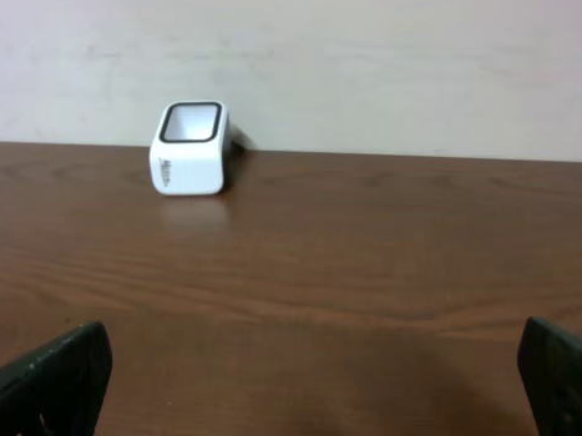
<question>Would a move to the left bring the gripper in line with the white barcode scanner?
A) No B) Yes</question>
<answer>B) Yes</answer>
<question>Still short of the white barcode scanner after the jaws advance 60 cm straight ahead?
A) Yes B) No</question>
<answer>B) No</answer>
